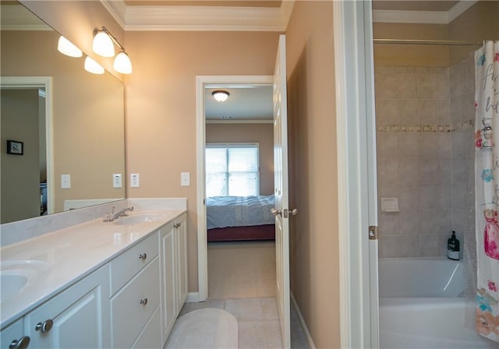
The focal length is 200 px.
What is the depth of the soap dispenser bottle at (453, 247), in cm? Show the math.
Edge pixels: (453, 230), (453, 260)
Physical span: about 25.0 cm
Apparent span = 260 - 230 = 30 px
Depth = focal length * physical span / apparent span = 200 * 25.0 / 30 = 166.7 cm
